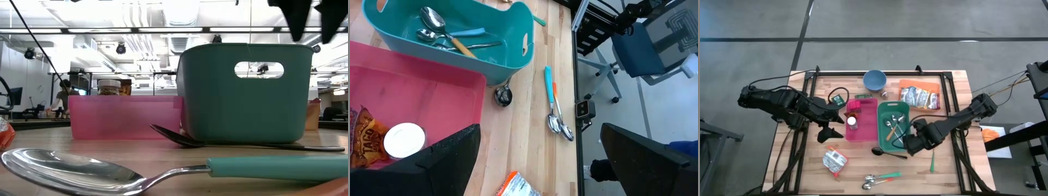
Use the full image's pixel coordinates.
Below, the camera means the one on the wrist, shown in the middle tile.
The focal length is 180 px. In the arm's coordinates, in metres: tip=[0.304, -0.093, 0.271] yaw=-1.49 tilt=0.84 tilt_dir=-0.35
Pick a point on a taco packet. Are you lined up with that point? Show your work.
Taco packet: pixel (361, 135)
Going straight down, the gripper lands at: (471, 159)
Gap right in the image ≈ -0.146 m
Gap up in the image ≈ 0.016 m
Image right, in the arm's axes = (cos(yaw), sin(yaw)) = (cos(-1.49), sin(-1.49)) = (0.081, -0.997)
Image up, in the arm's axes = (-sin(yaw), cos(yaw)) = (0.997, 0.081)
Move = gap right * image right + gap up * image up = -0.146 * (0.081, -0.997) + 0.016 * (0.997, 0.081) = (0.004, 0.147) m
Goal = tip + move = (0.304, -0.093) + (0.004, 0.147) = (0.308, 0.054) m
Distance to move = sqrt(0.004^2 + 0.147^2) = 0.147 m
Lined up (within 0.02 m)? 0.147 >= 0.02, so no
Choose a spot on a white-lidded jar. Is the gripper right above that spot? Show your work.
White-lidded jar: pixel (404, 140)
Going straight down, the gripper lands at: (471, 159)
Gap right in the image ≈ -0.099 m
Gap up in the image ≈ 0.012 m
Image right, in the arm's axes = (cos(yaw), sin(yaw)) = (cos(-1.49), sin(-1.49)) = (0.081, -0.997)
Image up, in the arm's axes = (-sin(yaw), cos(yaw)) = (0.997, 0.081)
Move = gap right * image right + gap up * image up = -0.099 * (0.081, -0.997) + 0.012 * (0.997, 0.081) = (0.004, 0.100) m
Goal = tip + move = (0.304, -0.093) + (0.004, 0.100) = (0.308, 0.007) m
Distance to move = sqrt(0.004^2 + 0.100^2) = 0.100 m
Lined up (within 0.02 m)? 0.100 >= 0.02, so no
